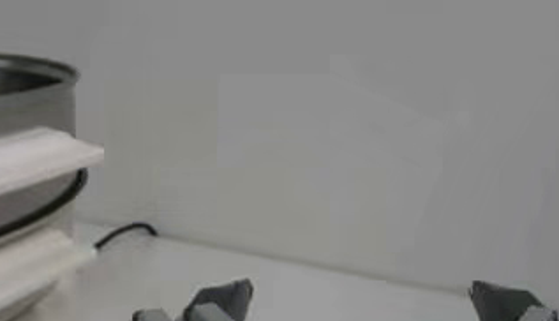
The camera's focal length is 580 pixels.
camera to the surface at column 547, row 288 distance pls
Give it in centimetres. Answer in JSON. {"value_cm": 54.5}
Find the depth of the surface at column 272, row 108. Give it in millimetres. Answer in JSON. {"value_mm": 603}
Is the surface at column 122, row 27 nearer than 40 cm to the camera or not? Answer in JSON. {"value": false}
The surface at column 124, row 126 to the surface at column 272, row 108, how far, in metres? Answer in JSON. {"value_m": 0.185}
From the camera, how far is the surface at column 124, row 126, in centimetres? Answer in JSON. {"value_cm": 67.8}
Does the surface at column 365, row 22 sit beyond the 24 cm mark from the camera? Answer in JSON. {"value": true}
